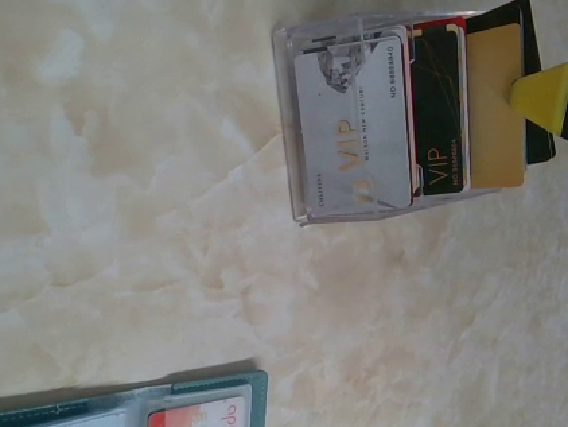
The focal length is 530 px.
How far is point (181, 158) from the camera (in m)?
0.254
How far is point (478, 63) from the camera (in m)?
0.285
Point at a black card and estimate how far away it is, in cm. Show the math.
Location: (439, 151)
Edge pixels: (435, 27), (441, 193)
Span in pixels = sqrt((441 - 435)^2 + (193 - 27)^2) = 166 px
Real span ≈ 8.8 cm
Depth = focal length * real span / span in pixels = 530 * 8.8 / 166 = 28.1 cm
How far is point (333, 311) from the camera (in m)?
0.336
